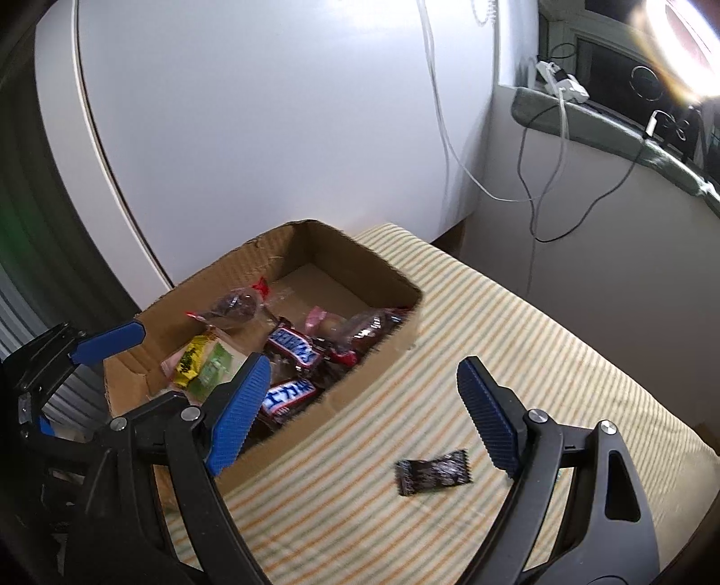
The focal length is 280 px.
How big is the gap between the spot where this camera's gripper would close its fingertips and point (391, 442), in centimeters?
10.1

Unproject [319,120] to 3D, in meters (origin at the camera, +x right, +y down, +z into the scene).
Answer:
(-0.044, -0.170, 0.251)

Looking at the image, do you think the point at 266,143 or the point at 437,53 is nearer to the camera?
the point at 266,143

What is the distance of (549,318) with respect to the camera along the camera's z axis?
246mm

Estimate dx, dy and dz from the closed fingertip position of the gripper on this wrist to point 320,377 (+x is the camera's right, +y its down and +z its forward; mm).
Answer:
(-32, 35, 74)

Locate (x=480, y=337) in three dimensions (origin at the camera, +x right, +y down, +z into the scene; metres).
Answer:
(0.112, 0.051, 0.241)

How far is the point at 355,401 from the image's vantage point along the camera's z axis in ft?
0.69

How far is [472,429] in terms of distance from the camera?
0.18 meters

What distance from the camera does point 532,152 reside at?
0.42 meters

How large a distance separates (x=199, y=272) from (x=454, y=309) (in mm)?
254

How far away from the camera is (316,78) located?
218 millimetres

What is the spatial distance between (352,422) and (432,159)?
0.40 meters

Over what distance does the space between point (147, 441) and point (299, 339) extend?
160 millimetres

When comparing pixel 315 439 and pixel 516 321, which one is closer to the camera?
pixel 315 439

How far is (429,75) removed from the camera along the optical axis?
30.6 centimetres

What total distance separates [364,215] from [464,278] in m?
0.17

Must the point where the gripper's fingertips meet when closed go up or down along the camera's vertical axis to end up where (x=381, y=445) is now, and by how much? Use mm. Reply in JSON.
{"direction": "down", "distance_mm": 84}

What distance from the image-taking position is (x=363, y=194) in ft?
1.17

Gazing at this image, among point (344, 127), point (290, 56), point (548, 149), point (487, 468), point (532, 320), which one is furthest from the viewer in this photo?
point (548, 149)

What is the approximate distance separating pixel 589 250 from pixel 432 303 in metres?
0.43

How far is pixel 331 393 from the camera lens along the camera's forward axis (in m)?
0.15

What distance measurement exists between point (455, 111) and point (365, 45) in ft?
0.73

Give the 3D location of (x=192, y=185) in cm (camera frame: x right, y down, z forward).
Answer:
(-14.8, -8.6, 19.9)

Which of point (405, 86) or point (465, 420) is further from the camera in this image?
point (405, 86)

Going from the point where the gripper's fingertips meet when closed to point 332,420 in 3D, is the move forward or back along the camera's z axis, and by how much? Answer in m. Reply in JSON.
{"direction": "forward", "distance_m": 0.069}

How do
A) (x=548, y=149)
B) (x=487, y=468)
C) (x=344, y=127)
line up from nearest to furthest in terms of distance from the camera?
(x=487, y=468) < (x=344, y=127) < (x=548, y=149)

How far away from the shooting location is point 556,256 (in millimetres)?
499
